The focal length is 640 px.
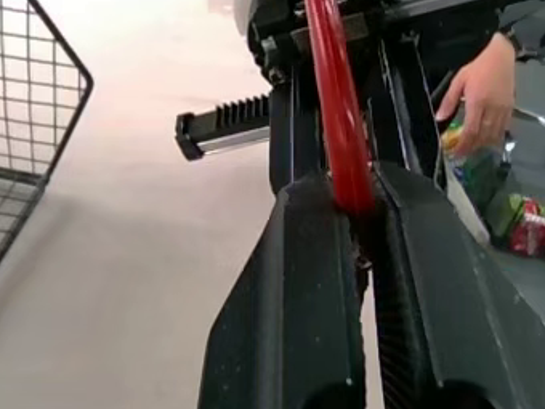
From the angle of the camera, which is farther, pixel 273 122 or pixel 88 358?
pixel 88 358

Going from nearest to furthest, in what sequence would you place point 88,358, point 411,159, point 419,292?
point 419,292
point 411,159
point 88,358

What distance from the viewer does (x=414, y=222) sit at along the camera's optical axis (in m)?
0.075

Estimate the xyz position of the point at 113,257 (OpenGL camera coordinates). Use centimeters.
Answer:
(-7.8, -2.6, -31.7)

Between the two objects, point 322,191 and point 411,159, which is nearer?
point 322,191

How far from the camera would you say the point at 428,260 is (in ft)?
0.228

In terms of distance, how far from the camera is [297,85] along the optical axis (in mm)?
153

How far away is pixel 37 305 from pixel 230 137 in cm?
13.1

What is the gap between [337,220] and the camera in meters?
0.078

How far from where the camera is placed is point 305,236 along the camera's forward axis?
0.074m

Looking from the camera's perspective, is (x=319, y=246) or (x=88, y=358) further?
(x=88, y=358)

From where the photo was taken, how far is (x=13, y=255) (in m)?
0.306

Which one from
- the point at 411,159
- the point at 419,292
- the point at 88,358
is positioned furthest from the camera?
the point at 88,358

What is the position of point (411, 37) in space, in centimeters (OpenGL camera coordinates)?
(3.3, 4.0, -14.9)

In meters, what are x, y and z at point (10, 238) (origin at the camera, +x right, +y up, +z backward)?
(-0.127, -0.016, -0.314)

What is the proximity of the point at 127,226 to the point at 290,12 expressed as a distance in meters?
0.210

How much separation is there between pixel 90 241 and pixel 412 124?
0.734ft

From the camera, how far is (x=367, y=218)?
8.0 centimetres

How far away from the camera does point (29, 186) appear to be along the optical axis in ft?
1.137

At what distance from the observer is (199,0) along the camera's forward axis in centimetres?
60.1

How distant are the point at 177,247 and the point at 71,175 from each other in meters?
0.080

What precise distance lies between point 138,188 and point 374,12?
0.240m
